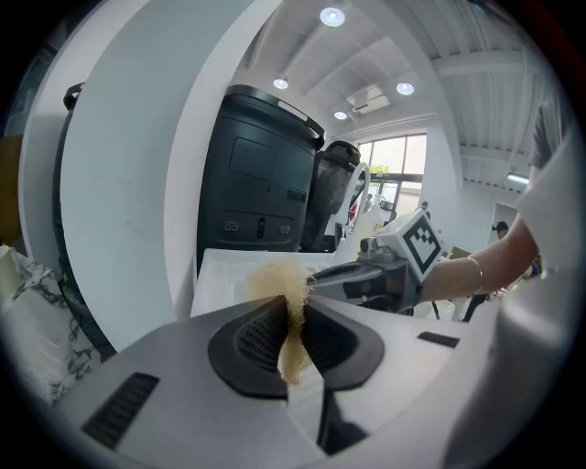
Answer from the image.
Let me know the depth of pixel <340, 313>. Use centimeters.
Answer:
7.0
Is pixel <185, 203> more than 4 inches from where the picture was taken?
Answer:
yes
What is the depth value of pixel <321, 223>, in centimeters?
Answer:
92.7
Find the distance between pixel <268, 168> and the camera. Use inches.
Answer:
19.0
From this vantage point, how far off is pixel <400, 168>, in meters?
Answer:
3.691
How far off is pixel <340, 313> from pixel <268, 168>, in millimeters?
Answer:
510
